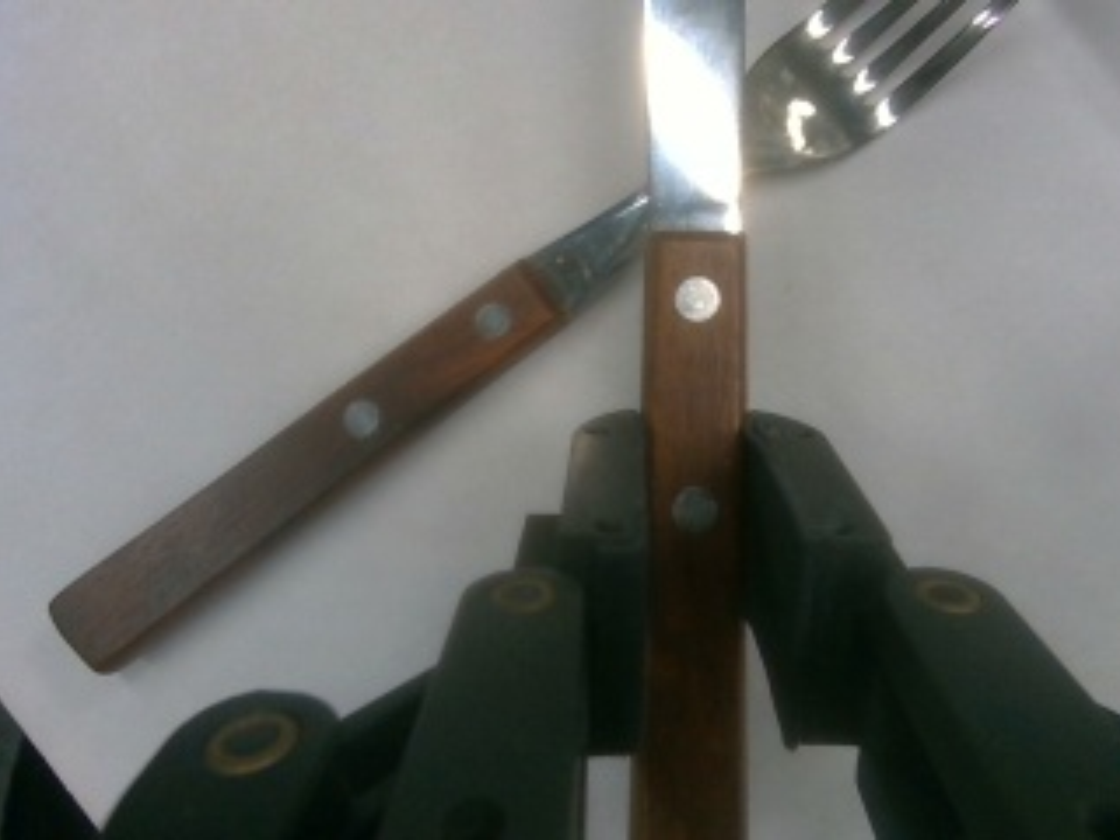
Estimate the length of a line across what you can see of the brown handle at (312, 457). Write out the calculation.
Physical size ≈ 9.7 cm
Edges: (72, 640), (540, 285)
Size in the image = √((540 - 72)² + (640 - 285)²) = 587 px
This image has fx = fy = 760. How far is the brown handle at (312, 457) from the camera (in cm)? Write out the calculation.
Distance from the camera = focal length × physical size / size in the image = 760 × 9.7 / 587 = 12.6 cm
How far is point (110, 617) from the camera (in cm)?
12.4
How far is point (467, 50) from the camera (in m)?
0.138
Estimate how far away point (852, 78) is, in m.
0.136
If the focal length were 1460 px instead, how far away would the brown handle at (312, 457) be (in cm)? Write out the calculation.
Distance from the camera = focal length × physical size / size in the image = 1460 × 9.7 / 587 = 24.1 cm
